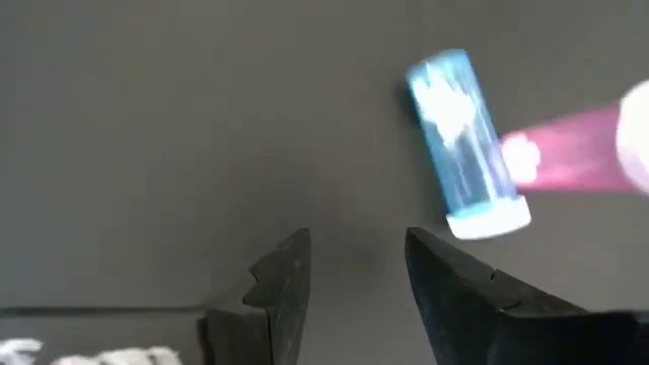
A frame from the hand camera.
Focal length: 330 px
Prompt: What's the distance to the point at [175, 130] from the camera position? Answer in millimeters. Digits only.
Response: 123

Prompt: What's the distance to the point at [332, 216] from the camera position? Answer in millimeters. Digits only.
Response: 129

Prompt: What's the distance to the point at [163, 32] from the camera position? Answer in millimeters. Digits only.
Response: 123

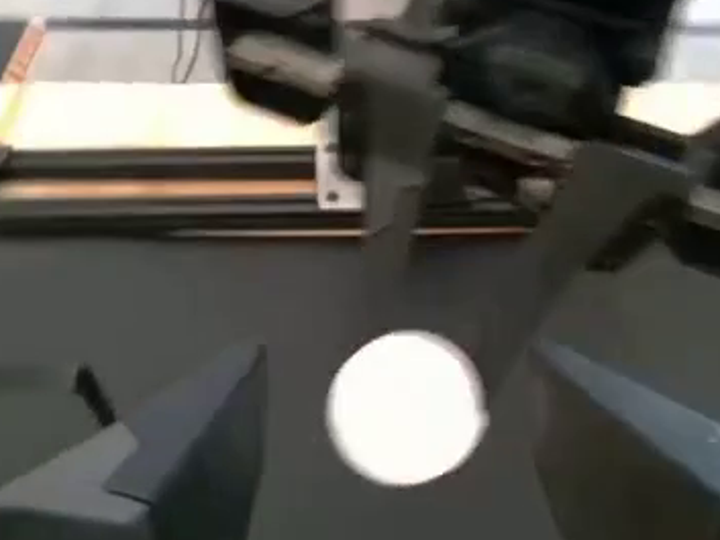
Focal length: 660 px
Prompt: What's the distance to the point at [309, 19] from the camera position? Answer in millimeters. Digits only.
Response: 189

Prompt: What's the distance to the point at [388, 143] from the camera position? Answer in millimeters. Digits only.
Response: 179

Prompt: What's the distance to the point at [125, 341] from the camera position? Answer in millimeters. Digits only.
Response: 419

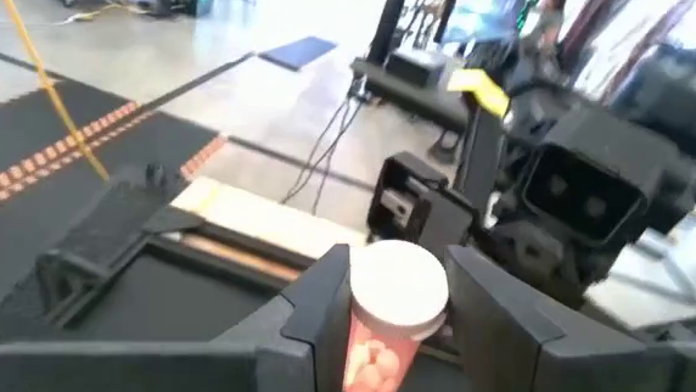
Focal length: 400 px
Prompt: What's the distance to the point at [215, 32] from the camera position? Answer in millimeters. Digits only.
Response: 3966

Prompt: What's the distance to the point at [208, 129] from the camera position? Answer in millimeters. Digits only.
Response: 2449

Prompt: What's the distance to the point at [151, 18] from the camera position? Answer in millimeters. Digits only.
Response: 3768

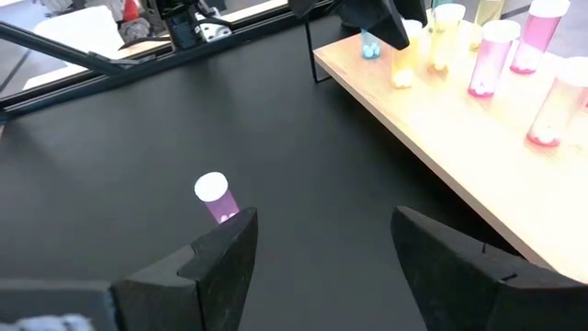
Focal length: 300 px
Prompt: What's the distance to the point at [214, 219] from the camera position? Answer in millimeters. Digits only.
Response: 293

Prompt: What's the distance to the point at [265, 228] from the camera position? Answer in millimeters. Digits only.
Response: 276

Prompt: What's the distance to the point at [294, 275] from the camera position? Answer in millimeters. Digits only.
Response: 240

